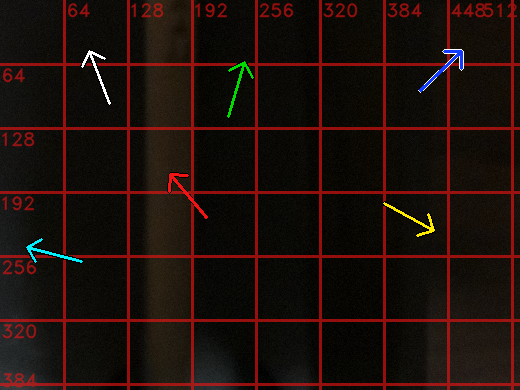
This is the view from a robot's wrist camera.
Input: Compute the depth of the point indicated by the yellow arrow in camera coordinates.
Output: 9.8 cm
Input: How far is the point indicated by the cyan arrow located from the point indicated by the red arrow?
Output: 3.0 cm
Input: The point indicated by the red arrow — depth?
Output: 8.0 cm
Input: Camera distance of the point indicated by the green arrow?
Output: 8.3 cm
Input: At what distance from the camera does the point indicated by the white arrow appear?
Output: 8.0 cm
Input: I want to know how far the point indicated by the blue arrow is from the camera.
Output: 9.2 cm
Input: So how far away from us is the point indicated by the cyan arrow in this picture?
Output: 8.5 cm
